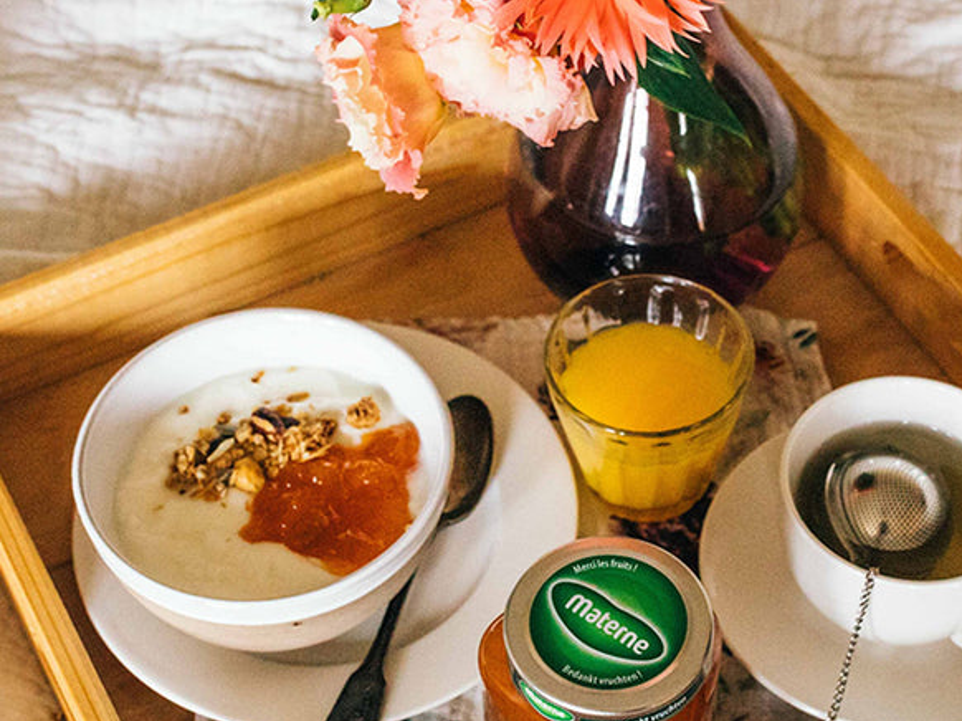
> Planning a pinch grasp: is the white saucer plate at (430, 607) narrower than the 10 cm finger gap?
nope
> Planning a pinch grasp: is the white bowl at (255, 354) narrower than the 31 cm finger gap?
yep
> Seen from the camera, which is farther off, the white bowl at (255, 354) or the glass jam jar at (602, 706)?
the white bowl
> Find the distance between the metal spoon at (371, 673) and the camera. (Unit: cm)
76.6 cm
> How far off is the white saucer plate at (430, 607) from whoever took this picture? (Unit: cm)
79.8 cm
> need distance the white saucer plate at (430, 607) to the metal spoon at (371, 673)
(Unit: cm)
4.3 cm
